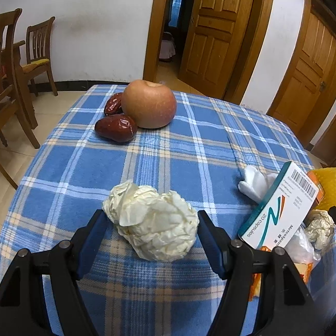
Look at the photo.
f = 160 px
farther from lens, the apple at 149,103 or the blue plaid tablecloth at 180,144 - The blue plaid tablecloth
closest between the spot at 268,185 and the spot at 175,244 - The spot at 175,244
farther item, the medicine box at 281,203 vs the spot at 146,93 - The spot at 146,93
